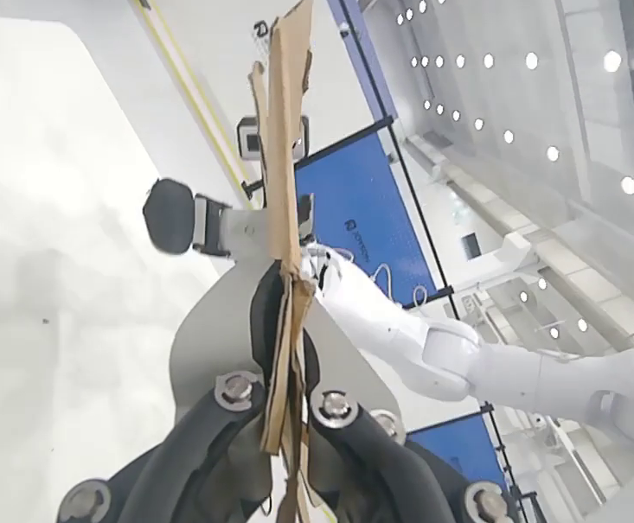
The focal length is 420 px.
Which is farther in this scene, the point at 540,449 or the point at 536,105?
the point at 536,105

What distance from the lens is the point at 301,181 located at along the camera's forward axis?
308.8 cm

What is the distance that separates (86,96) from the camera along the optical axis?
0.525 m

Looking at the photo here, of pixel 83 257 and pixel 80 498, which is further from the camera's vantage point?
pixel 83 257

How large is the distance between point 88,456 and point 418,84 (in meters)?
7.585

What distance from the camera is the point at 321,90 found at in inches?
110.96

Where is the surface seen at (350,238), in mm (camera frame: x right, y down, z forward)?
(255, -175, 3227)

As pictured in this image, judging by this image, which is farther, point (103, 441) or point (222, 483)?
point (103, 441)

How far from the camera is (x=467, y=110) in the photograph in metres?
6.917

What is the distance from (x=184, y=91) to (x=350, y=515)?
305.6cm

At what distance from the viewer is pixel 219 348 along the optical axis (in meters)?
0.099

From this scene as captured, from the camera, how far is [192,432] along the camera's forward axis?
7.7cm

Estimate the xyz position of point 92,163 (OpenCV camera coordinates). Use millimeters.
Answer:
(-267, -117, 484)

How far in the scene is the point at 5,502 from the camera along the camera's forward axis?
23.8 cm

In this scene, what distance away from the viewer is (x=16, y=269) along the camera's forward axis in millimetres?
323

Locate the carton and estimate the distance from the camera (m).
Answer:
[285,118], 0.127 m

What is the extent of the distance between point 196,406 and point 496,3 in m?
6.940

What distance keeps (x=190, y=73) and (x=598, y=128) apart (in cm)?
459.8
